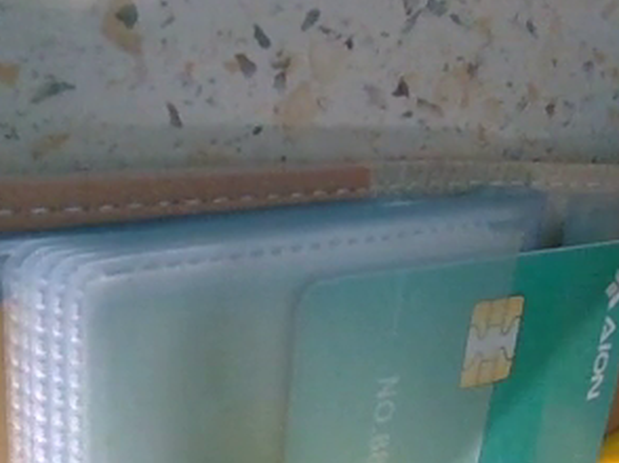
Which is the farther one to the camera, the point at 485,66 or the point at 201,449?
the point at 485,66

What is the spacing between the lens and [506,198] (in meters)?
0.100

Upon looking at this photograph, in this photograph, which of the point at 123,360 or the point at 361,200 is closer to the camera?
the point at 123,360

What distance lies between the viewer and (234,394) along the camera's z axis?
0.252ft

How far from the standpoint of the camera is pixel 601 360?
10.9cm

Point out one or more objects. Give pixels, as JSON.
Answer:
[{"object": "stacked clear pockets", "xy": [144, 421]}]

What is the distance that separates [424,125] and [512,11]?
0.68 inches

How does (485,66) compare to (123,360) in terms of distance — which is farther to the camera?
(485,66)

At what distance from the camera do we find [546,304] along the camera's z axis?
0.099 m

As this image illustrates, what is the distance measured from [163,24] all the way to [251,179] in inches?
0.69

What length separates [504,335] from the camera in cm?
9.6

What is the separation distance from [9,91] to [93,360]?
0.082ft

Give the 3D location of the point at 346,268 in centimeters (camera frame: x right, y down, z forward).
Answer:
(0.4, 0.4, 8.1)

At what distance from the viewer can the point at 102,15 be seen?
2.95 inches

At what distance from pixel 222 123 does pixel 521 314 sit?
0.041 m

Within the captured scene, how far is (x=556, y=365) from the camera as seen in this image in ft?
0.339

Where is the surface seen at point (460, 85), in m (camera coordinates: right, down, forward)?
(0.018, -0.017, 0.099)

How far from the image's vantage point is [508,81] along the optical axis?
10.3cm
